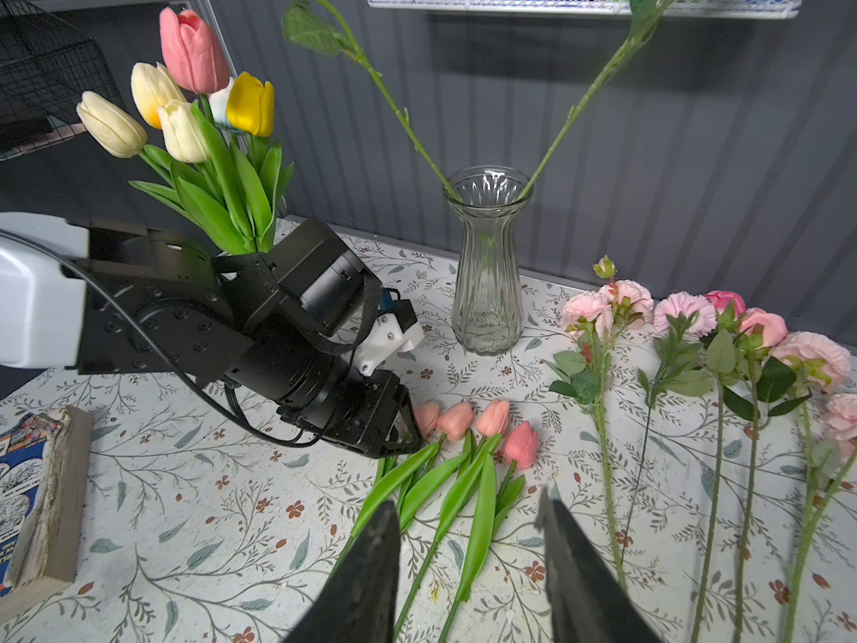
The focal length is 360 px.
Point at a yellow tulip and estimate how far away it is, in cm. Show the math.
Location: (253, 99)
Edges: (245, 130), (261, 81)
Size in pixels = √((261 − 245)² + (130 − 81)²) = 52 px
True size ≈ 4.1 cm
Depth = focal length × true size / size in pixels = 360 × 4.1 / 52 = 28.4 cm
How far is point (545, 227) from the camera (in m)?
0.582
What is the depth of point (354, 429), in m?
0.301
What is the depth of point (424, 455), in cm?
37.2
